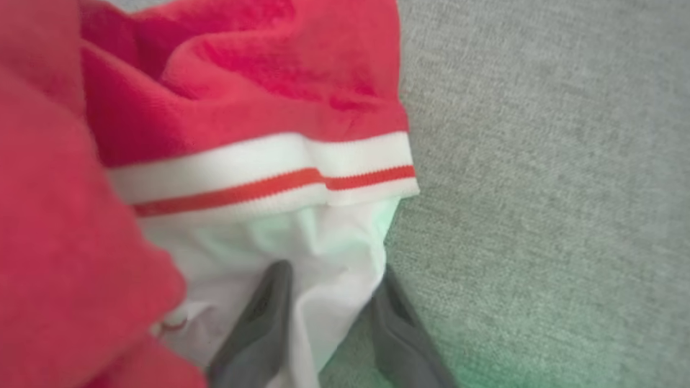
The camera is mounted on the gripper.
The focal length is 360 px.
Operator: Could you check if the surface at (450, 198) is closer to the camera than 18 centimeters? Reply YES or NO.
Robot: YES.
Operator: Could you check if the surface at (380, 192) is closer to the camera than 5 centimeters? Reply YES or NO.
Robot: NO.
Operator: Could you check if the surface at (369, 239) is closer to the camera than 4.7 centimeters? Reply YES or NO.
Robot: NO.
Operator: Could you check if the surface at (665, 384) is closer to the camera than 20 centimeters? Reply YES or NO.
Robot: YES.
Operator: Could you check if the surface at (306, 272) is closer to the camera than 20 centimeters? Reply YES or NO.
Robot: YES.
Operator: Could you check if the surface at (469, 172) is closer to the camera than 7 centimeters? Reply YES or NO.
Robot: NO.
